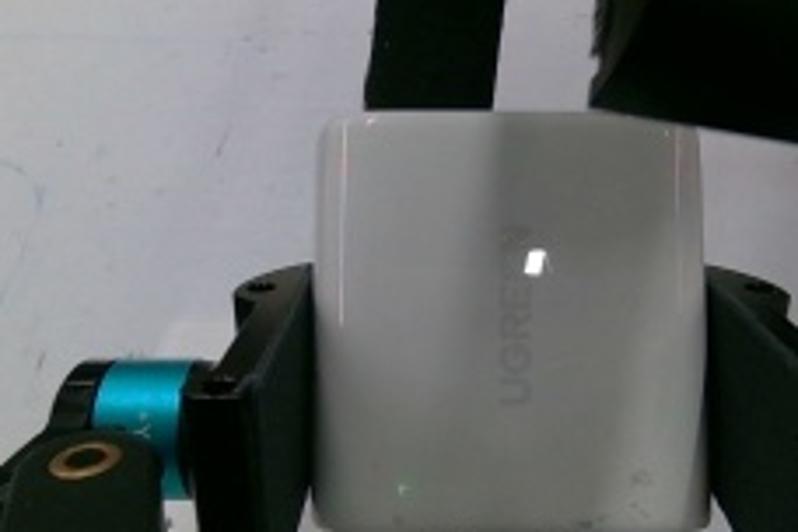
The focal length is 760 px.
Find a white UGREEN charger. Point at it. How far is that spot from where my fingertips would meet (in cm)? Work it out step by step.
Where the fingertips would meet: at (499, 365), depth ≈ 11.4 cm
White UGREEN charger: at (512, 288), depth ≈ 7.8 cm
Forward = object depth - fingertip depth = 7.8 - 11.4 = -3.6 cm
Right of the fingertips ≈ -0.2 cm
Down from the fingertips ≈ -1.0 cm
Straight-line distance = √(forward² + right² + down²) = √((-3.6)² + (-0.2)² + (-1.0)²) = 3.7 cm
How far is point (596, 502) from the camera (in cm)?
7.7
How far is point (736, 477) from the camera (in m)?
0.076
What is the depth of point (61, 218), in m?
0.287
